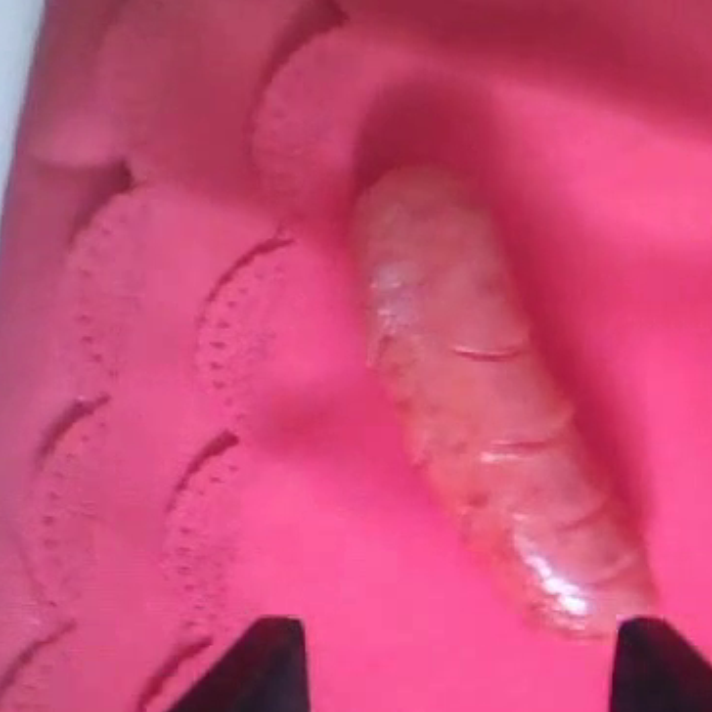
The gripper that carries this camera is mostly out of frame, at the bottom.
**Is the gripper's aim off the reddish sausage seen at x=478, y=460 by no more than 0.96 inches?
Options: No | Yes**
Yes

